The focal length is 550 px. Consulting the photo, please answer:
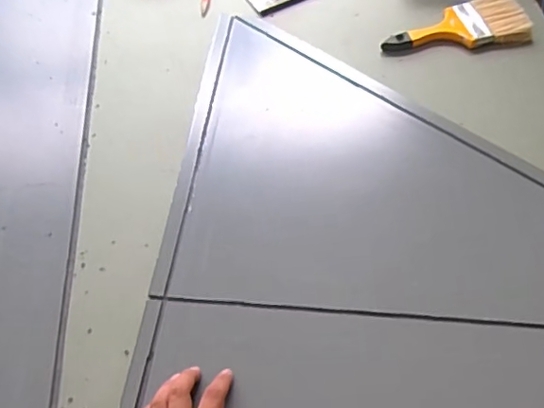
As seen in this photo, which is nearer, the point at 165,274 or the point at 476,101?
the point at 165,274

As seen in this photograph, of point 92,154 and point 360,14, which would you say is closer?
point 92,154

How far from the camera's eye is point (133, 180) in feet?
2.513

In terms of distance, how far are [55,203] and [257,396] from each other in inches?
14.52

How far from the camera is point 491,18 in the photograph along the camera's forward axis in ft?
2.884

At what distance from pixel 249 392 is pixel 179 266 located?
17.8cm

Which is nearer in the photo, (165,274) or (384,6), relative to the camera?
(165,274)

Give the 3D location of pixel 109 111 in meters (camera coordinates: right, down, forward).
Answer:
(-0.242, -0.139, 0.842)

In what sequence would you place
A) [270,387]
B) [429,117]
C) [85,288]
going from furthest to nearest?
[429,117]
[85,288]
[270,387]

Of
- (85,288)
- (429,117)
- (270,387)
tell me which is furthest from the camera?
(429,117)

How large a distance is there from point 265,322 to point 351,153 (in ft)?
0.874

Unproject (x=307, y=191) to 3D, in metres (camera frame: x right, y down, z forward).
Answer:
(0.049, -0.017, 0.749)

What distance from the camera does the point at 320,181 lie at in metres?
0.755

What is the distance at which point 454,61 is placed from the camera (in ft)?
2.842

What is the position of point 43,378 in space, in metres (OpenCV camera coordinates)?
(-0.250, 0.192, 0.637)

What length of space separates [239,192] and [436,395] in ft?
1.156

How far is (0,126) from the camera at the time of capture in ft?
2.722

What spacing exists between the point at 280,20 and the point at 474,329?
579 mm

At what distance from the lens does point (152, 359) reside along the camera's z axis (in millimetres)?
641

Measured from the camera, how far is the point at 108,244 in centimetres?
72.4

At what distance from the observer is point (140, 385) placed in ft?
2.053

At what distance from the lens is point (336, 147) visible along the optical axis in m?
0.778

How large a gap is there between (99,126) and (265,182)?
26.7cm
